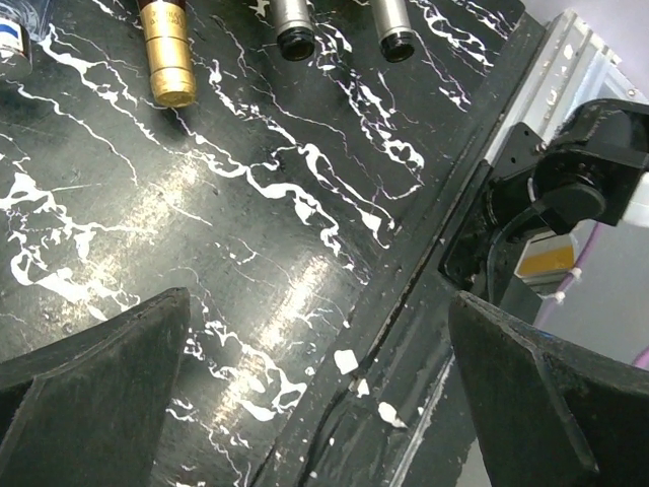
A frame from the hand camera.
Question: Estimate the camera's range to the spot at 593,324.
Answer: 45.6 cm

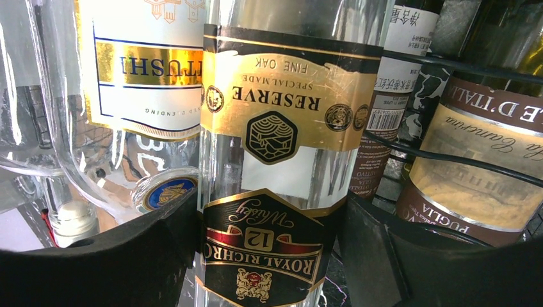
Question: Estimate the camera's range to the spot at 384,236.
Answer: 8.2 cm

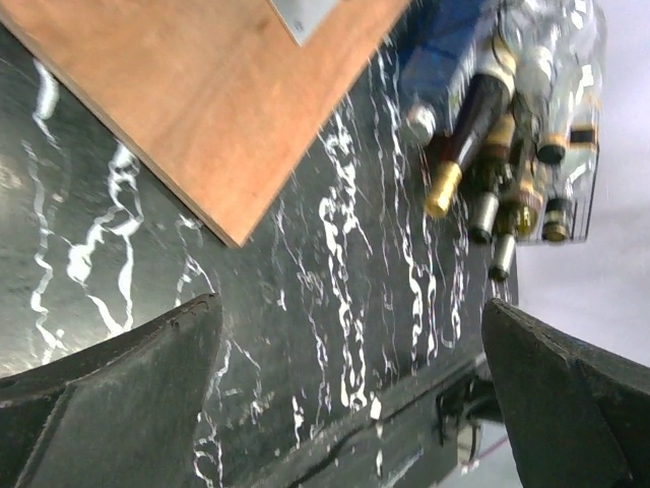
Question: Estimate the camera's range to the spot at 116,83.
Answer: 26.7 cm

